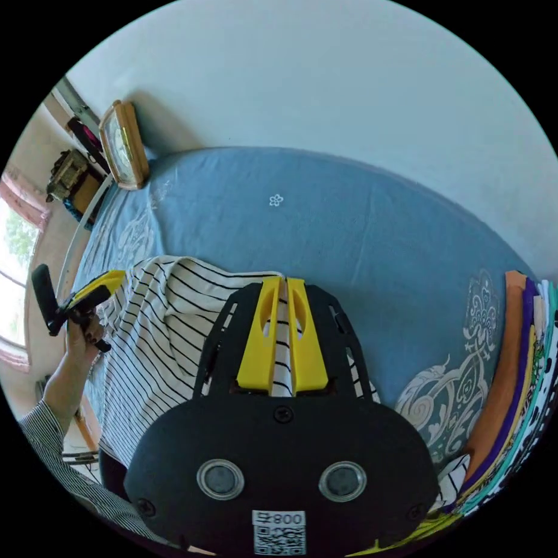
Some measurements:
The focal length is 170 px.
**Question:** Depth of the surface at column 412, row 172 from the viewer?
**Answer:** approx. 29.1 centimetres

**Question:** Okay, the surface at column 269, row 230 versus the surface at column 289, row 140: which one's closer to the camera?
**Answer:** the surface at column 269, row 230

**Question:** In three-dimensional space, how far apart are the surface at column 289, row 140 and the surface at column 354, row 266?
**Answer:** approx. 39.9 centimetres

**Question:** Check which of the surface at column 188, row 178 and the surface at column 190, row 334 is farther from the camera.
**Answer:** the surface at column 188, row 178

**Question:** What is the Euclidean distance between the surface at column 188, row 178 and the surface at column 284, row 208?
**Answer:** approx. 38.9 centimetres

